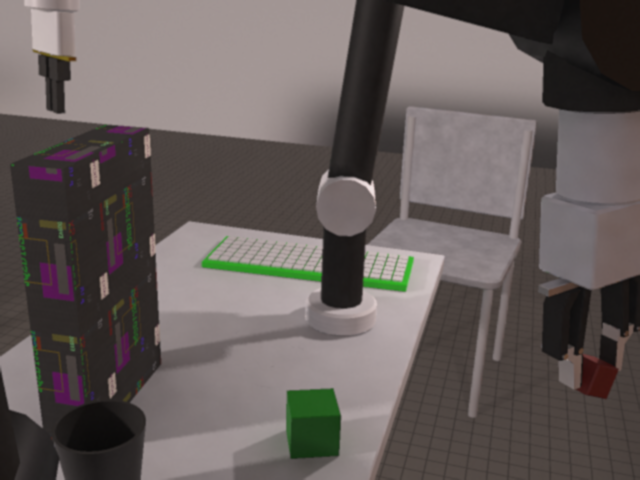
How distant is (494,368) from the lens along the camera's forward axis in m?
2.501

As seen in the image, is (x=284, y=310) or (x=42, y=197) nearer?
(x=42, y=197)

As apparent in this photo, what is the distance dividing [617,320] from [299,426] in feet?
1.191

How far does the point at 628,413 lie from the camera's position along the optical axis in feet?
7.457

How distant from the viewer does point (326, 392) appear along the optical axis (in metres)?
0.816

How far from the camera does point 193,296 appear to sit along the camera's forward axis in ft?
3.800

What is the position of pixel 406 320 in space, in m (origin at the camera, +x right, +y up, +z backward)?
(0.132, -0.123, -1.105)

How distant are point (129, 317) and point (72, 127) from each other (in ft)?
17.261

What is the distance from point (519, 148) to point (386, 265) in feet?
3.954

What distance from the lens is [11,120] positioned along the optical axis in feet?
19.300

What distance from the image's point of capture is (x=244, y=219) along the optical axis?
3.841 metres

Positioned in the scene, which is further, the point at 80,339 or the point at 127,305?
the point at 127,305

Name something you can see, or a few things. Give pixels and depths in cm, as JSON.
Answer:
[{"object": "cube", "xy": [313, 423], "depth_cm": 77.5}, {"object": "keyboard", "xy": [303, 262], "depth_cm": 126.0}]

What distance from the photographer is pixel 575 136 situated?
479 millimetres

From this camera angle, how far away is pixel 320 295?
109.6 centimetres

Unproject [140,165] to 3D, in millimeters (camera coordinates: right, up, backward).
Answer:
(-207, 86, -836)

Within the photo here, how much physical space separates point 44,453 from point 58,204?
0.809 ft

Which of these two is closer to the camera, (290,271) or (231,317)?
(231,317)
